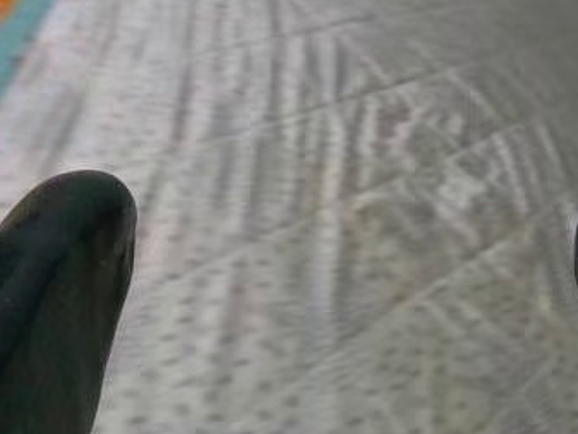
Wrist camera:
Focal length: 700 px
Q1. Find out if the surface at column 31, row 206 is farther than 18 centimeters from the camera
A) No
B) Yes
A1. A) No

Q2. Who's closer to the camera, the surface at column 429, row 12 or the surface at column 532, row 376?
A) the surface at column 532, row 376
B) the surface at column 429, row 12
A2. A) the surface at column 532, row 376

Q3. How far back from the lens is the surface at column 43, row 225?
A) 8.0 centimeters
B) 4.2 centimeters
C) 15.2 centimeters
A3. A) 8.0 centimeters

